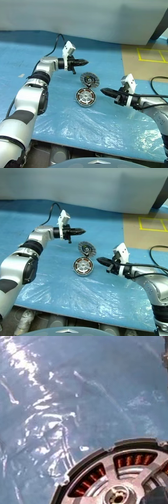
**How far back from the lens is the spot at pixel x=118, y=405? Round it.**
0.30 metres

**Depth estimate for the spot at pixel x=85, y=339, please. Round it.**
0.42 metres

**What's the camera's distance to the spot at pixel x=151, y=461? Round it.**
0.19 metres

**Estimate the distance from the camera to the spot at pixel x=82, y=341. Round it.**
0.42 metres

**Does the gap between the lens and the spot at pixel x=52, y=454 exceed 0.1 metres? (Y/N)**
Y

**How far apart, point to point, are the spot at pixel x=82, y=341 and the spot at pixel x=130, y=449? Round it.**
0.25 metres

